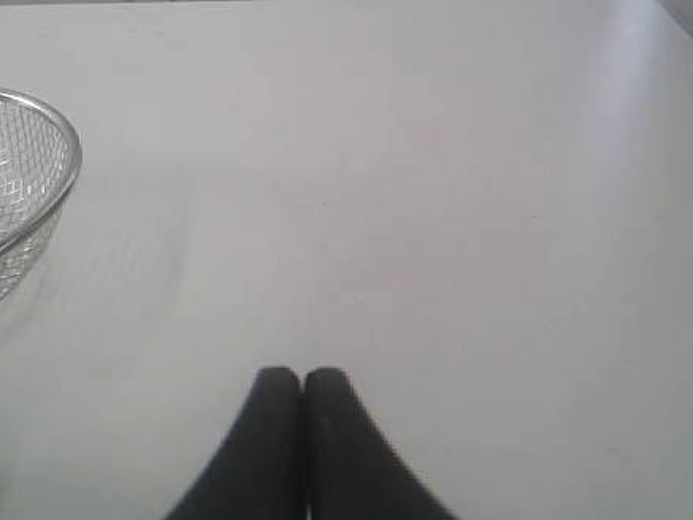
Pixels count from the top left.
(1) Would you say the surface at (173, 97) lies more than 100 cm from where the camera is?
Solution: No.
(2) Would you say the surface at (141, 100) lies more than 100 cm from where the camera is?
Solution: No.
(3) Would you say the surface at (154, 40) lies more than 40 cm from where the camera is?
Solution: Yes.
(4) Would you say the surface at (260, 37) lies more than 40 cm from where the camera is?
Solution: Yes.
